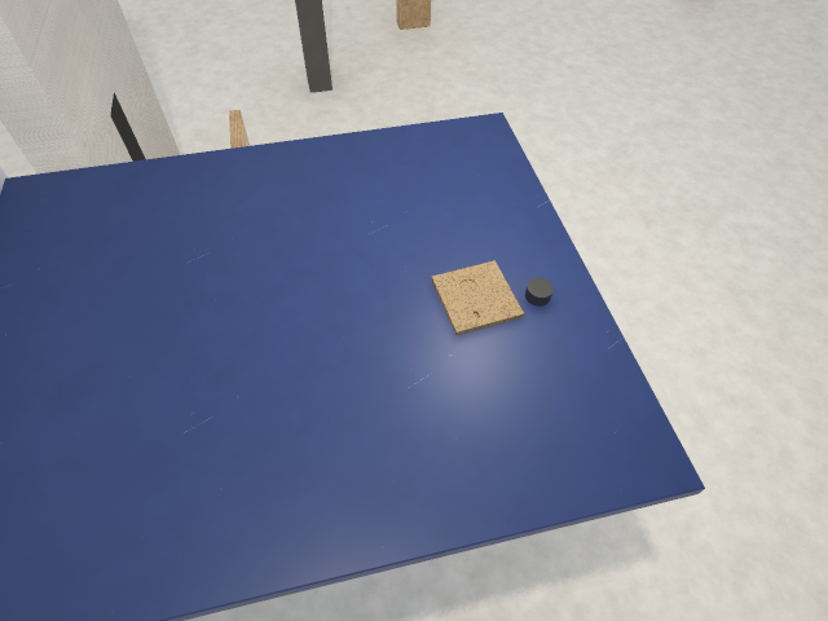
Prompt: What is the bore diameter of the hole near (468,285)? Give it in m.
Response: 0.03

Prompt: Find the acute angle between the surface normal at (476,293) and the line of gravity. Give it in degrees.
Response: 5

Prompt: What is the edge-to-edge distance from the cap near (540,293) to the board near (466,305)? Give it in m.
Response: 0.02

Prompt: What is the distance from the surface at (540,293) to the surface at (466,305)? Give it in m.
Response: 0.13

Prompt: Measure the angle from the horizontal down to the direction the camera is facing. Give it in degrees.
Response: 54

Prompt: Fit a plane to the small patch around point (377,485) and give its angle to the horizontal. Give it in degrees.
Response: 0

